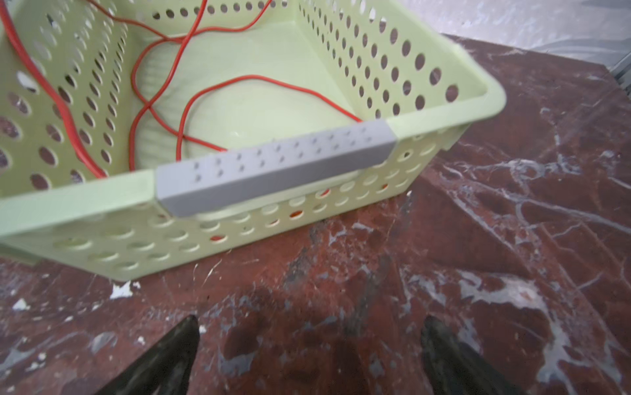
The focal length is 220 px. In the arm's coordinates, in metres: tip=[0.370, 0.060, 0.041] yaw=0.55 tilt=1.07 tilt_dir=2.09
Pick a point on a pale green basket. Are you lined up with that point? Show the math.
Pale green basket: pixel (102, 226)
Spot straight below the gripper: (302, 334)
Gap right in the picture ~ -0.071 m
Gap up in the picture ~ 0.025 m
Picture right, in the arm's axes = (cos(yaw), sin(yaw)) = (cos(0.55), sin(0.55)) = (0.853, 0.523)
Picture up, in the arm's axes = (-sin(yaw), cos(yaw)) = (-0.523, 0.853)
Move = gap right * picture right + gap up * picture up = -0.071 * (0.853, 0.523) + 0.025 * (-0.523, 0.853) = (-0.074, -0.016) m
New position = tip + move = (0.370, 0.060) + (-0.074, -0.016) = (0.296, 0.044) m
Distance to move = sqrt((-0.074)**2 + (-0.016)**2) = 0.076 m
Lined up (within 0.02 m)? 0.076 >= 0.02, so no
